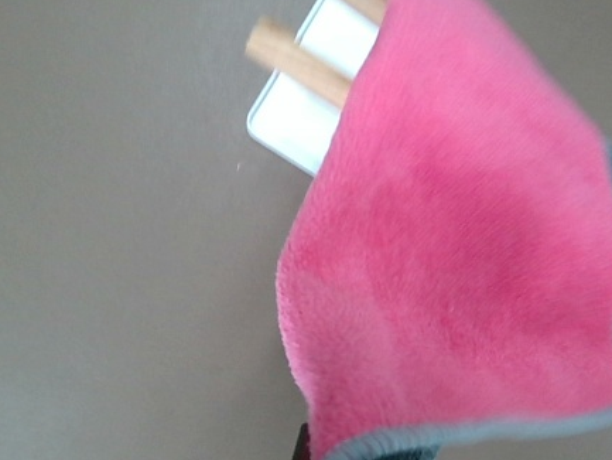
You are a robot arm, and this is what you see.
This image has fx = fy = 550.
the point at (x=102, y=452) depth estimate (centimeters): 36.8
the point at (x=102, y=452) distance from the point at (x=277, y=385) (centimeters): 12.3
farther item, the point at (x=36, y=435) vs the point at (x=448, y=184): point at (x=36, y=435)
